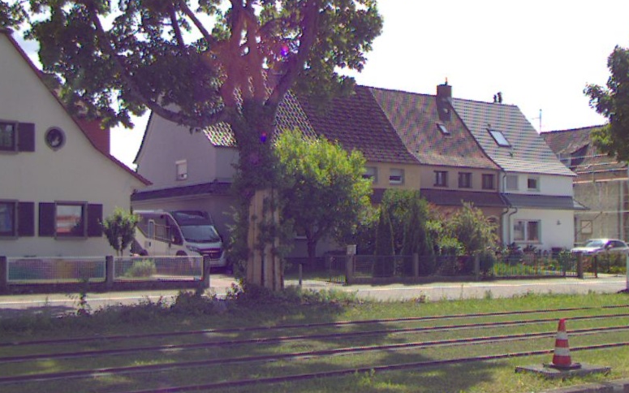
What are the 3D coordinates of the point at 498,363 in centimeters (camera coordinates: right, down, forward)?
(204, 180, 913)

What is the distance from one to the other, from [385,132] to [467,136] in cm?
683

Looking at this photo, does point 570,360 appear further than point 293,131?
No

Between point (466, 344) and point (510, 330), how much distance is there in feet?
6.56

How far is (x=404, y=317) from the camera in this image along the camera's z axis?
1521cm

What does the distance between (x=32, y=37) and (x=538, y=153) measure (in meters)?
40.6

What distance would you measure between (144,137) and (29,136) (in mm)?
15554

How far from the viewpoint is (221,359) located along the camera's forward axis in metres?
9.62

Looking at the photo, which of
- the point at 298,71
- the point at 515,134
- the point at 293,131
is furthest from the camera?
the point at 515,134

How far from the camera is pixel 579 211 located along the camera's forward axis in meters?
58.0

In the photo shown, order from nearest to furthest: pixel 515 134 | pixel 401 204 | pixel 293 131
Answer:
pixel 401 204 → pixel 293 131 → pixel 515 134

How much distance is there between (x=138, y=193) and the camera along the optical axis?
42917 millimetres

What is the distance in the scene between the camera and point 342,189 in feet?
118

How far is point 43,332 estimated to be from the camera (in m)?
12.0

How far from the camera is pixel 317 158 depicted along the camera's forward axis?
35642 millimetres

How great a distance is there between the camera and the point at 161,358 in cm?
956

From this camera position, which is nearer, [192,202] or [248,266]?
[248,266]

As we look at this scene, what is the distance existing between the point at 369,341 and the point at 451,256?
21.4 meters

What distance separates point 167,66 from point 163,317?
501 cm

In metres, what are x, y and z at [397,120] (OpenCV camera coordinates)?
(4.70, -4.22, 47.33)

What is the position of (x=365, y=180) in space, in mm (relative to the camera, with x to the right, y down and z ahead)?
(2614, -773, 42744)

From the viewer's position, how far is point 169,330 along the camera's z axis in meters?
12.5

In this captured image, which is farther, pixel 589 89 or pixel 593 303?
pixel 589 89
